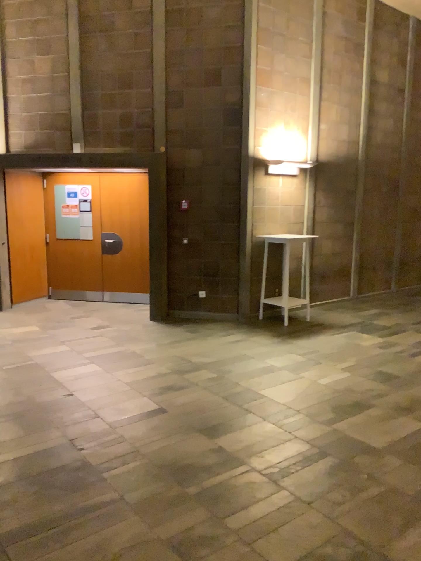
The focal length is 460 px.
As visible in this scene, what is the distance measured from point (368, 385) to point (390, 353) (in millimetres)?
999

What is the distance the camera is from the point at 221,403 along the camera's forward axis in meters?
3.64

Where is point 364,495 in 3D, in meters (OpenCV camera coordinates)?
(0.83, 1.19, 2.50)

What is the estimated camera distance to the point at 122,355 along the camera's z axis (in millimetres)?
4773

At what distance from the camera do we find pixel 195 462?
2.79 metres

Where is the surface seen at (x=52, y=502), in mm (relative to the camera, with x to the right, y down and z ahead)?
(-810, 1174, 2398)

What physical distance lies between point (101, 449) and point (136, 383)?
112 cm

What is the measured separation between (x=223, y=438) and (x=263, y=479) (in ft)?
1.69

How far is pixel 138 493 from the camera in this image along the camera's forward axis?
8.14 feet

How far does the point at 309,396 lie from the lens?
12.4 feet

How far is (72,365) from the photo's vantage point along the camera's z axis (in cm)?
444

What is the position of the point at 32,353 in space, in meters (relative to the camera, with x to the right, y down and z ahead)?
(-1.83, 0.81, 4.81)

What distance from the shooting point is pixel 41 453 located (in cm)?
285

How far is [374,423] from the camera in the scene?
10.9ft

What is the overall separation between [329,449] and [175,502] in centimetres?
109

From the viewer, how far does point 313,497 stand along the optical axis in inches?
97.4
